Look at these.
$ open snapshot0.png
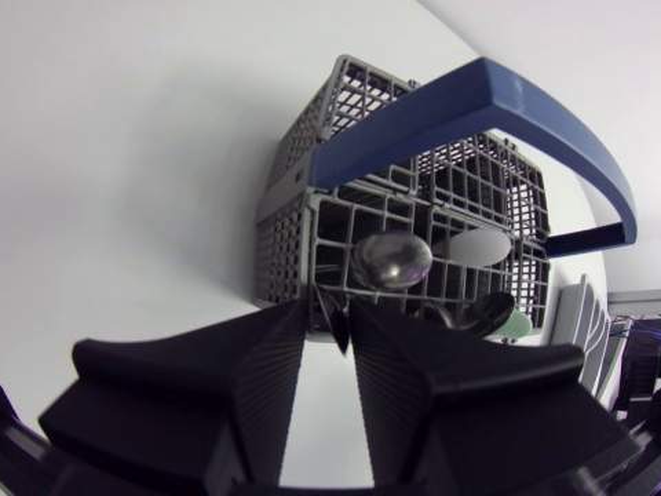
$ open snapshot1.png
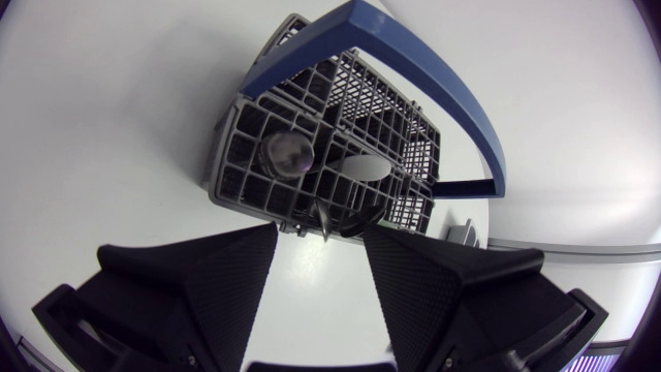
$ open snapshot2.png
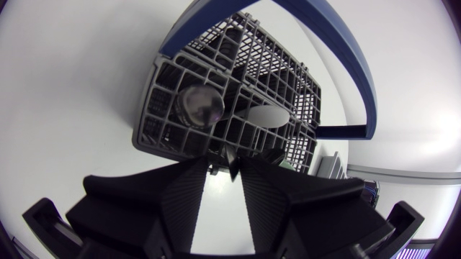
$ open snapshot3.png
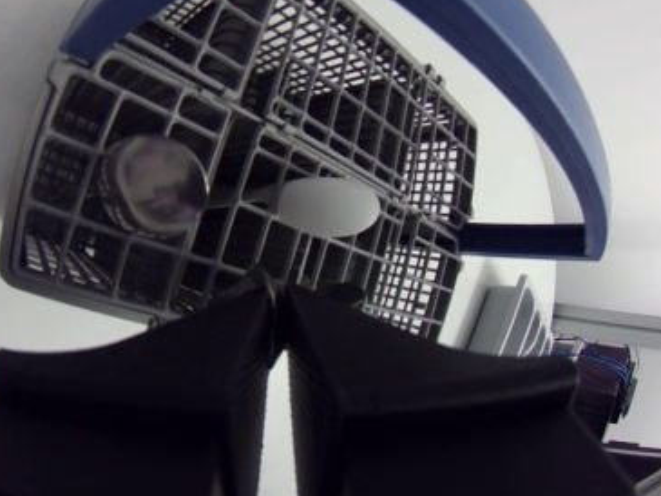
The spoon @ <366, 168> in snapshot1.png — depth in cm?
15.3 centimeters.
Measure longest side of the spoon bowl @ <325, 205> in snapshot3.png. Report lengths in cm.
3.5 centimeters.
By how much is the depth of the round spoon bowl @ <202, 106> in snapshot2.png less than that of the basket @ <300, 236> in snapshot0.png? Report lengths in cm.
3.0 centimeters.
